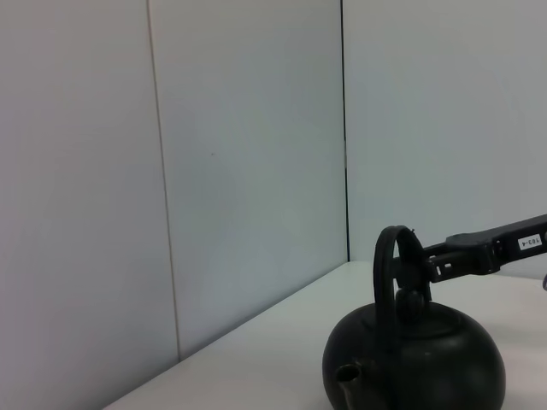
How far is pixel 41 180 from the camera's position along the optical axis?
41.5 centimetres

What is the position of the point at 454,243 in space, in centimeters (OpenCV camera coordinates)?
(15.5, 3.1, 43.5)

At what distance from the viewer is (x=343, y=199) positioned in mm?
851

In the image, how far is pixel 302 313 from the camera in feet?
2.182

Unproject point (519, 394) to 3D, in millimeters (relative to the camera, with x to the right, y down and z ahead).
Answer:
(212, 158, 443)

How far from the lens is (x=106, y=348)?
479 mm

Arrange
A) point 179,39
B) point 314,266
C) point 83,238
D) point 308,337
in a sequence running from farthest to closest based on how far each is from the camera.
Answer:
point 314,266, point 308,337, point 179,39, point 83,238

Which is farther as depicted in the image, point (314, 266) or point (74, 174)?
point (314, 266)

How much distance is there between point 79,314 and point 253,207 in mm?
260

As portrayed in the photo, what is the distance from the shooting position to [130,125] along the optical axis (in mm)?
483

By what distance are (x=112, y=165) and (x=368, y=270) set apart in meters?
0.485

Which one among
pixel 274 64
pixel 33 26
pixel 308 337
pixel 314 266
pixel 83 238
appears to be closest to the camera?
pixel 33 26

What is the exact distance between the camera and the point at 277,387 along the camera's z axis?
48.3 centimetres

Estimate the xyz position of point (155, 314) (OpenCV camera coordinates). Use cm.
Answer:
(-11.2, 10.9, 52.6)

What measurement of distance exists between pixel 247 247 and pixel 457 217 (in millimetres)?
335

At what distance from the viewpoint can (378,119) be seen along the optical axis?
0.806 m

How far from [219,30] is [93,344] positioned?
35.0cm

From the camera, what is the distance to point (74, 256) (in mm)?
445

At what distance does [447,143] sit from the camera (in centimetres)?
75.9

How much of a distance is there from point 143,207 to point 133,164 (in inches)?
1.70

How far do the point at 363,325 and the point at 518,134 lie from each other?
0.454 m

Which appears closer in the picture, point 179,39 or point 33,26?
point 33,26
